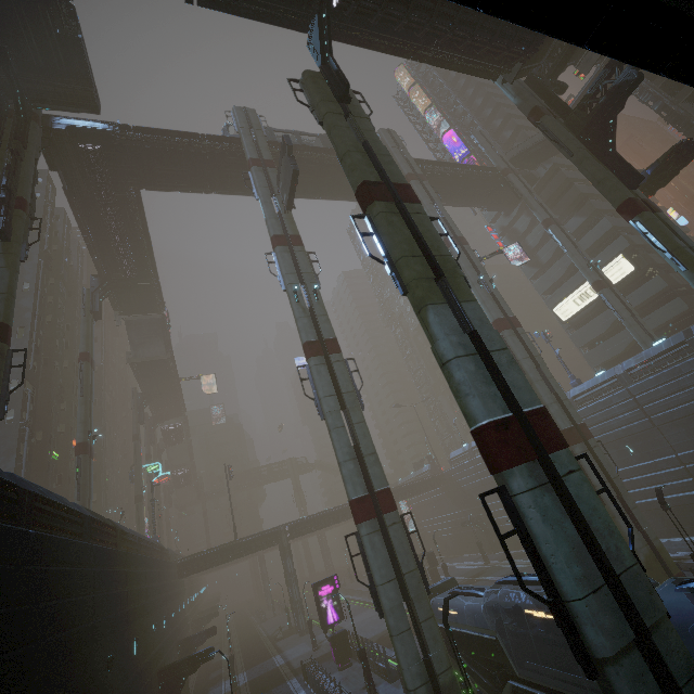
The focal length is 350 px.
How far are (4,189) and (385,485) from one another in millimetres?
26104

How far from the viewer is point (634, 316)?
107ft

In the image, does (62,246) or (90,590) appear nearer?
(90,590)

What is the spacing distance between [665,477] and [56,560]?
40.2 meters

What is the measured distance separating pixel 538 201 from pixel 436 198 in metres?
14.9

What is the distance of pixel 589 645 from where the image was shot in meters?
6.46

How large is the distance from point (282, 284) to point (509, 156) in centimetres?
3837

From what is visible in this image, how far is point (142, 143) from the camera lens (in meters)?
28.9

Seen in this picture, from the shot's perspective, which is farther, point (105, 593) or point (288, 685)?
point (288, 685)

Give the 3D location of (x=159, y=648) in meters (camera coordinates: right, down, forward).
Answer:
(-13.74, 22.18, 25.48)

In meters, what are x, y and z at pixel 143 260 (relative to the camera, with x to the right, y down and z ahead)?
(-22.63, -9.60, 38.62)

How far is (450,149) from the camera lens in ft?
203

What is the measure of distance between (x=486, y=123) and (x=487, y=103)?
3431mm

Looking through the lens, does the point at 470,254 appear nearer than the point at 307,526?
Yes

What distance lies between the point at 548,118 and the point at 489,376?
2148 centimetres

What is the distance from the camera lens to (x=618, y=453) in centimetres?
3212

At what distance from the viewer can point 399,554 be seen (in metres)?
15.9

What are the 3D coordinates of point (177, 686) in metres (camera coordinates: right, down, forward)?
(-11.49, 23.01, 23.48)

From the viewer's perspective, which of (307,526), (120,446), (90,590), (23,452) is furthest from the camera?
(120,446)

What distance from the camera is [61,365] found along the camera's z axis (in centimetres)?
4219

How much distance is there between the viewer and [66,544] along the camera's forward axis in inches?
480

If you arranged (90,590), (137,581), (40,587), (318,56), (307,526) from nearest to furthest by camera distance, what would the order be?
(40,587) < (90,590) < (318,56) < (137,581) < (307,526)

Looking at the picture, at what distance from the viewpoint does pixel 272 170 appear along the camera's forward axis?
2848 cm
